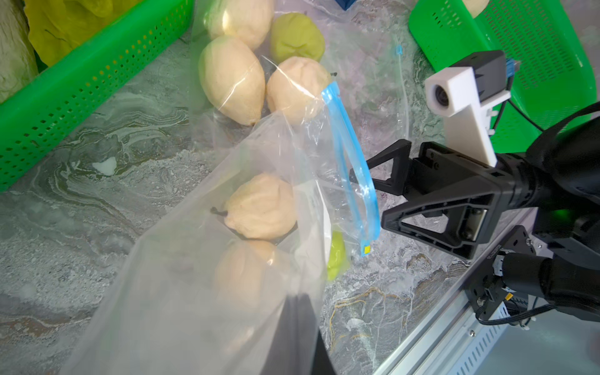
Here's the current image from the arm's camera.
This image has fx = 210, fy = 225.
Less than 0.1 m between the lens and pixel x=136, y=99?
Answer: No.
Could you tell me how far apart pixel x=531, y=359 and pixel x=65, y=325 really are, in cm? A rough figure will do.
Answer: 72
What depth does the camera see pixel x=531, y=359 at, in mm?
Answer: 401
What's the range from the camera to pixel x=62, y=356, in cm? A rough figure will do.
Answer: 20
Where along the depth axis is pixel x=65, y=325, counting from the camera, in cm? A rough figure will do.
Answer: 20
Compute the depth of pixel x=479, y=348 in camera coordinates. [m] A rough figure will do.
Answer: 0.36
